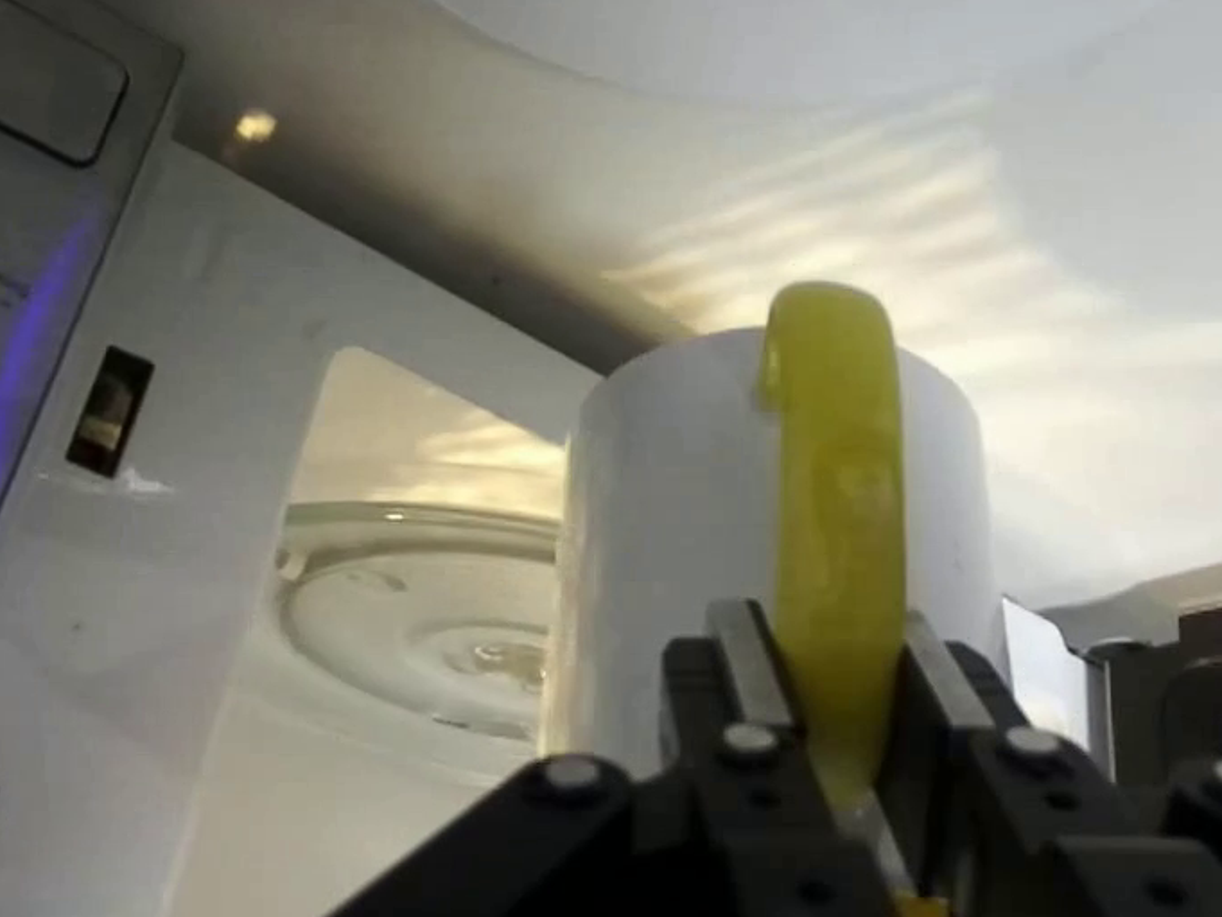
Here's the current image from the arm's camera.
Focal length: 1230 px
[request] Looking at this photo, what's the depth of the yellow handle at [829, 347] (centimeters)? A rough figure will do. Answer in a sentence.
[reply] The picture puts the yellow handle at [829, 347] at a depth of 17 centimeters.
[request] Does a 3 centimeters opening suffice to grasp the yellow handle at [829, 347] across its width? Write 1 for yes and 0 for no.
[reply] 1
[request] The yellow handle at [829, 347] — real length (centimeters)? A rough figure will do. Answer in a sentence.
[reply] The estimate for the length of the yellow handle at [829, 347] is 7 centimeters.
